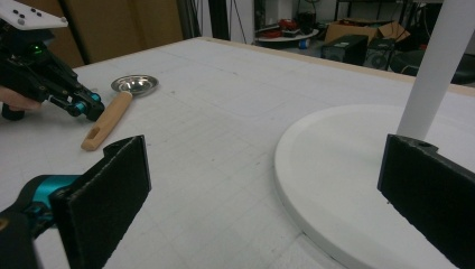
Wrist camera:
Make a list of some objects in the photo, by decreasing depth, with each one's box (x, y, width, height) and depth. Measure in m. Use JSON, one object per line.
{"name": "cardboard box", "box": [325, 19, 85, 25], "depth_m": 2.148}
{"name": "black computer case", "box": [322, 35, 47, 31], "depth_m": 1.612}
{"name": "cardboard box", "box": [62, 0, 121, 63], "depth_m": 1.471}
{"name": "wooden handle ladle", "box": [81, 75, 77, 76], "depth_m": 0.408}
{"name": "white round board", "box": [276, 105, 199, 164], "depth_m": 0.207}
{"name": "white pole", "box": [397, 0, 78, 140], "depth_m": 0.136}

